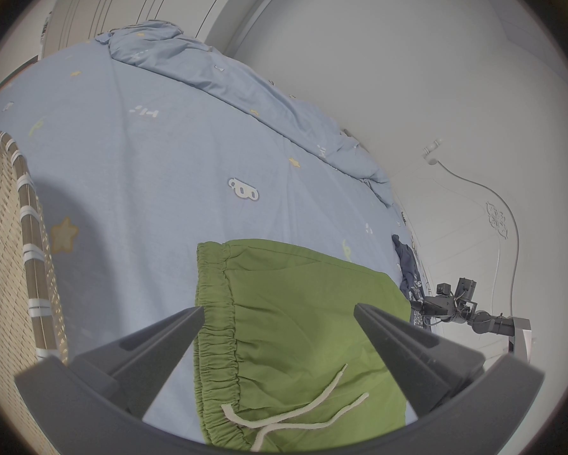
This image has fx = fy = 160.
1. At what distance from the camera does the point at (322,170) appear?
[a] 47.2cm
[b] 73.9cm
a
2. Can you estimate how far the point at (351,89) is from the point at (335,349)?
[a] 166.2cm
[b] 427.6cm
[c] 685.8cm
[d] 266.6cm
a
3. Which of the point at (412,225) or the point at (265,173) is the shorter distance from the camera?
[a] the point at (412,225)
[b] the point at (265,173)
b
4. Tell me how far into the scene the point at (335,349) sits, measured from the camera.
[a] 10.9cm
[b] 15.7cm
b
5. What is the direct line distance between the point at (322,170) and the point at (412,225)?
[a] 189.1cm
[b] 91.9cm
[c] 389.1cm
b
